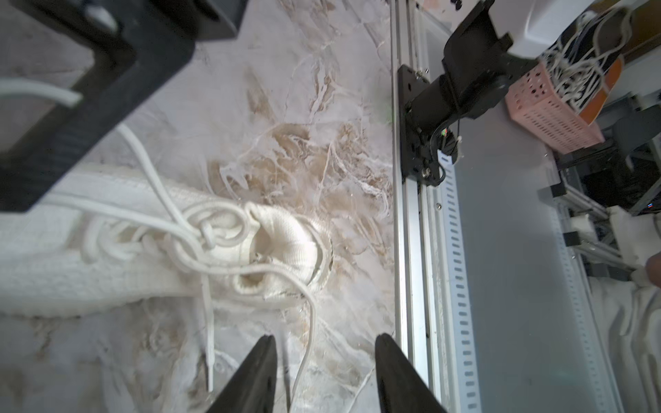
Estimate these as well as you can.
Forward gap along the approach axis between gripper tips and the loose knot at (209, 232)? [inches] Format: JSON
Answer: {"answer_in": 1.9}
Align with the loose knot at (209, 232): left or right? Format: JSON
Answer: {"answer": "left"}
